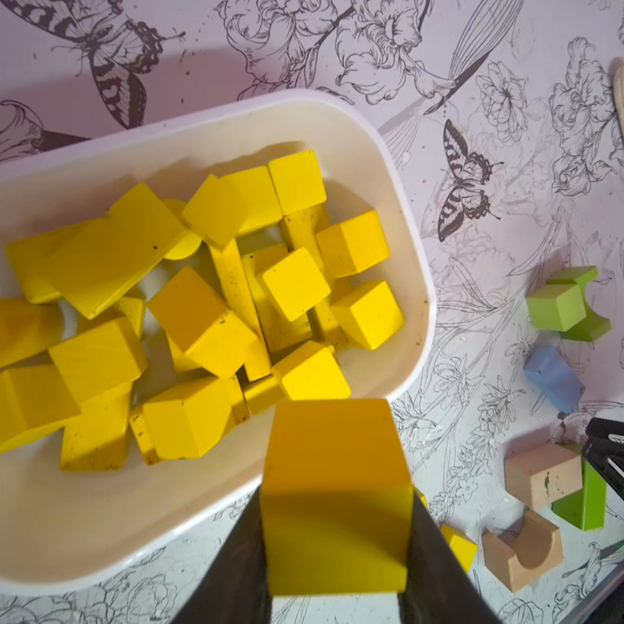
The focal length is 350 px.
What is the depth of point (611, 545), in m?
0.373
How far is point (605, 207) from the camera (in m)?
0.355
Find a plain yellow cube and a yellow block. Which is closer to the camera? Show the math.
Plain yellow cube: pixel (366, 310), depth ≈ 21.0 cm
Yellow block: pixel (335, 488), depth ≈ 7.2 cm
Depths: 7.2 < 21.0
Closer: yellow block
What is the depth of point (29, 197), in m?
0.153
